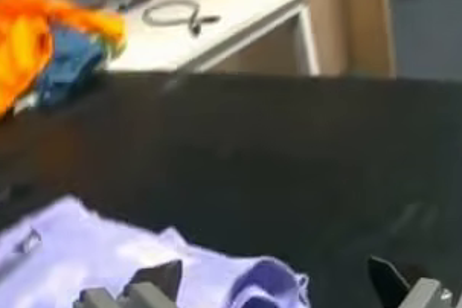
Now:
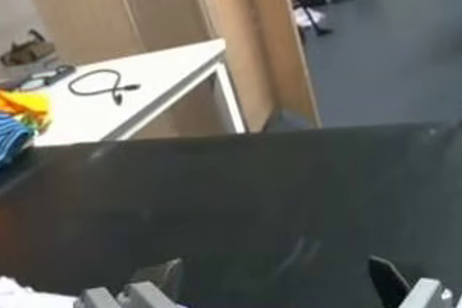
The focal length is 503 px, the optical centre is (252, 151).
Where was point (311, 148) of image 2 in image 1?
[422, 100]
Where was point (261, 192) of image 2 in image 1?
[361, 143]
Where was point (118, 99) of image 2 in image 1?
[195, 31]
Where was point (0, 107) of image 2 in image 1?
[76, 25]
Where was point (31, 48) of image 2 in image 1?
out of view
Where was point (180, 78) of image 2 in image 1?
[263, 15]
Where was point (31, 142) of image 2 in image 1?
[103, 65]
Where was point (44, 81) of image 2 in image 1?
[119, 8]
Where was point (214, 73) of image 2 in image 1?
[296, 15]
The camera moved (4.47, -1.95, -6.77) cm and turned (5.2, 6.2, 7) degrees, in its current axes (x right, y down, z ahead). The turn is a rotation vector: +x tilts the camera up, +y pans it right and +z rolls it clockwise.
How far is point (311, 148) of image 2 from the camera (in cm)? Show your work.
Match in image 1: (422, 100)
Lens distortion: small
Without the rotation = (422, 100) rotated by (-5.2, -6.2, -7) degrees = (358, 130)
Shift in x = 358 - 311 = 47 px
Pixels from centre = 358 - 252 = 106 px
Depth = (focal length · move right - pixels from centre · move ahead) / shift = (503 · 4.47 - 106 · (-6.77)) / 47 = (2248.41 - (-717.62)) / 47 = 2966.03 / 47 = 63.1 cm
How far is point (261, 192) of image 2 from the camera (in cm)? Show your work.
Match in image 1: (361, 143)
Lens distortion: small
Without the rotation = (361, 143) rotated by (-5.2, -6.2, -7) degrees = (306, 179)
Shift in x = 306 - 261 = 45 px
Pixels from centre = 306 - 252 = 54 px
Depth = (focal length · move right - pixels from centre · move ahead) / shift = (503 · 4.47 - 54 · (-6.77)) / 45 = (2248.41 - (-365.58)) / 45 = 2613.99 / 45 = 58.1 cm
